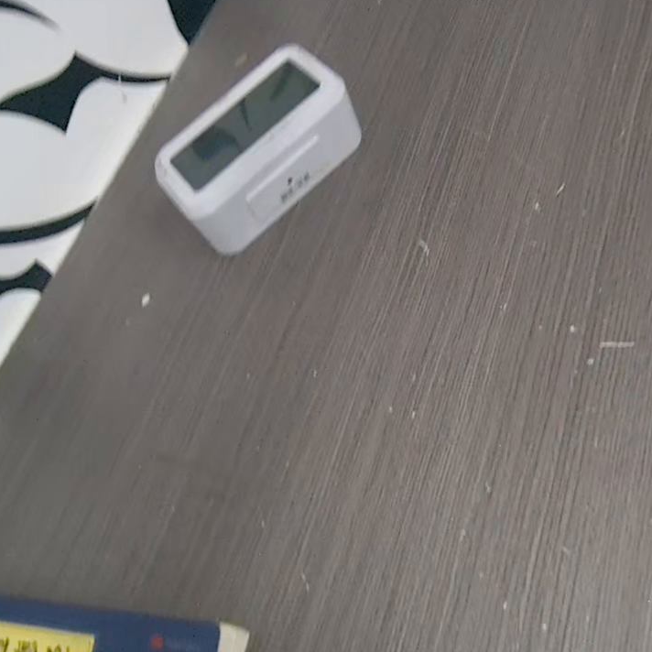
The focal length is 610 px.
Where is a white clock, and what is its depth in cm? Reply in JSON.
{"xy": [258, 148], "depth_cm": 40.6}
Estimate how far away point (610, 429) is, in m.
0.303
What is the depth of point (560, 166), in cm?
38.3
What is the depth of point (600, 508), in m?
0.288
